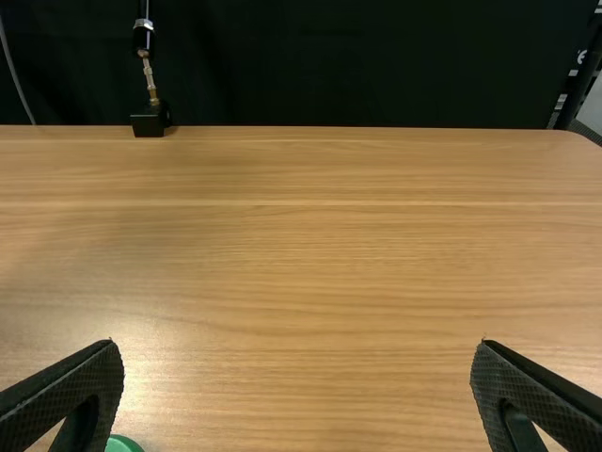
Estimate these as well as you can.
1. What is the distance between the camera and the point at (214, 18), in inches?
approx. 27.0 in
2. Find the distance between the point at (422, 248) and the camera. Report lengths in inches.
approx. 14.0 in
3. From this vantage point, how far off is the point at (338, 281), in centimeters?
approx. 31.9 cm
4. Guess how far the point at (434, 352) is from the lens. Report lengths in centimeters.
approx. 26.2 cm
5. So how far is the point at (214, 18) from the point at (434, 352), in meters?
approx. 0.694 m
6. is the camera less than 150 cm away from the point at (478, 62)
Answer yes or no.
yes
